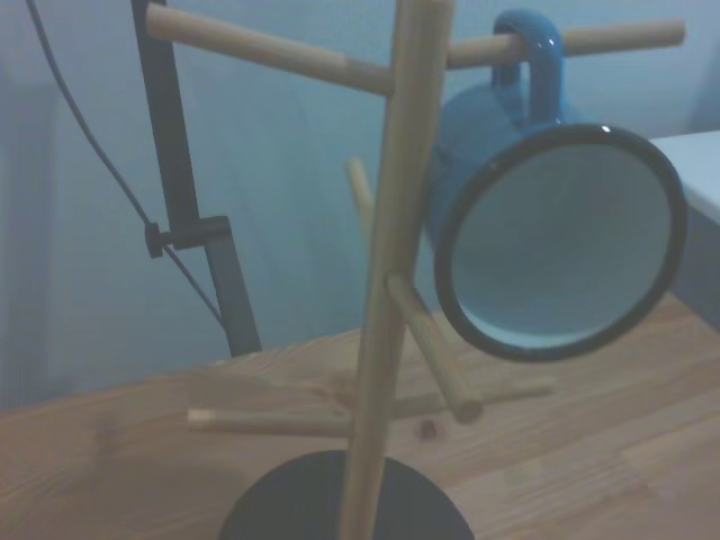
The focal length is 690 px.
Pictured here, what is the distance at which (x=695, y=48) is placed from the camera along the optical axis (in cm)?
98.5

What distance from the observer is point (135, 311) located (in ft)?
2.83

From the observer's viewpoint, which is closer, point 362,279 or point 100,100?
point 100,100

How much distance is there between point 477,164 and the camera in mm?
227

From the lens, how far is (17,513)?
0.42 m

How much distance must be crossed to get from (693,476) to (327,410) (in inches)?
10.43

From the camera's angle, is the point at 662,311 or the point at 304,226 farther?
the point at 304,226

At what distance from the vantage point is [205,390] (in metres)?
0.52

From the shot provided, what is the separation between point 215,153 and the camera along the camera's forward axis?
776 millimetres

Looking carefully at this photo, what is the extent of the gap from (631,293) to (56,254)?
678mm

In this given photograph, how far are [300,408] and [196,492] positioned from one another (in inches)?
3.92

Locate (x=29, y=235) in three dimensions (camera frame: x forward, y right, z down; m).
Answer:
(0.750, -0.352, -0.041)

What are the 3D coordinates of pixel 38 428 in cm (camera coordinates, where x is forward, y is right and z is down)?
(47.6, -21.8, 10.6)

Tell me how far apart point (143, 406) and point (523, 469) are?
27.3 cm

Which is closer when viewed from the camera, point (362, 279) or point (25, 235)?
point (25, 235)

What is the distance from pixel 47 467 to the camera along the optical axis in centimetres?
45.0

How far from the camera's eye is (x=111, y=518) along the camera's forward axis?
16.69 inches

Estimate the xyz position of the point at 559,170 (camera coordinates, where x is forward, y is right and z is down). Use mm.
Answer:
(232, 67, -35)

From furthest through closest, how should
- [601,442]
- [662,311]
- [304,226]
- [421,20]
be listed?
[304,226] → [662,311] → [601,442] → [421,20]

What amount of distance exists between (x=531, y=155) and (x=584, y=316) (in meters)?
0.07

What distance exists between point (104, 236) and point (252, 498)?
0.45 metres

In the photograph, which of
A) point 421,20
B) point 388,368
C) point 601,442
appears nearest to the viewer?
point 421,20

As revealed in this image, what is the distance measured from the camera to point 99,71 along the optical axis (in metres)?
0.68
